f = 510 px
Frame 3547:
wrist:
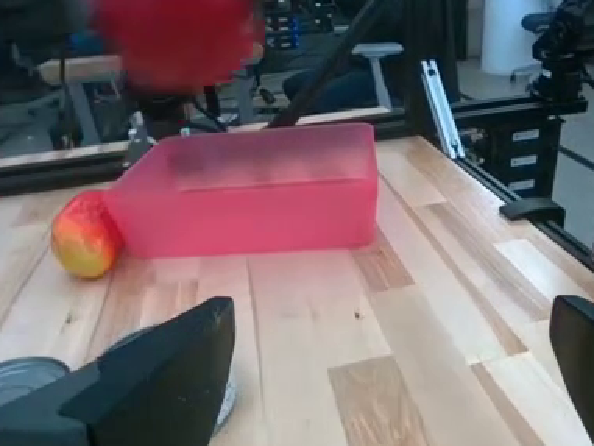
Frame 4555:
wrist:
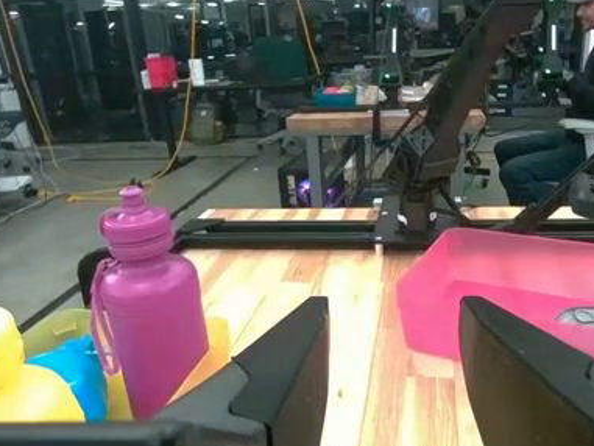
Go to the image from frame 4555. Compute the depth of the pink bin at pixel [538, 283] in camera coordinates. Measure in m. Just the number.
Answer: 0.569
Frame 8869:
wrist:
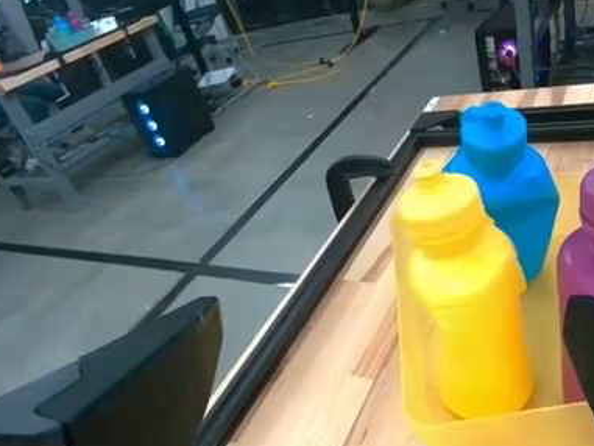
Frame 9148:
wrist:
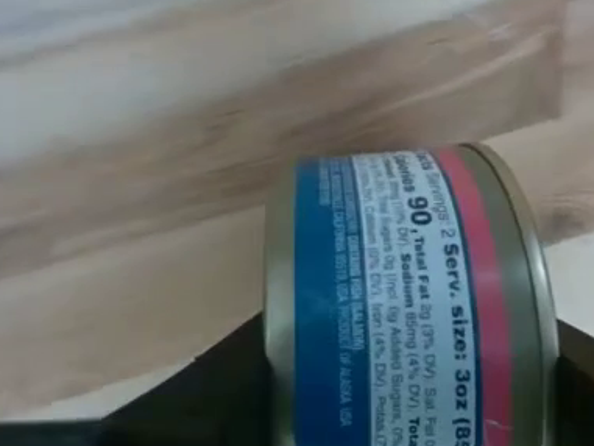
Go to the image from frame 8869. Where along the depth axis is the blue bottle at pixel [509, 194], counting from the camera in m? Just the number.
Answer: 0.369
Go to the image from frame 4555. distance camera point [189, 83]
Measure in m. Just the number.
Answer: 4.329
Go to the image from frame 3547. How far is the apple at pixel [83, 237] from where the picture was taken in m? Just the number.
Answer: 0.453
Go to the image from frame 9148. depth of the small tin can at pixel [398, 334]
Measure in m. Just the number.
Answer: 0.072
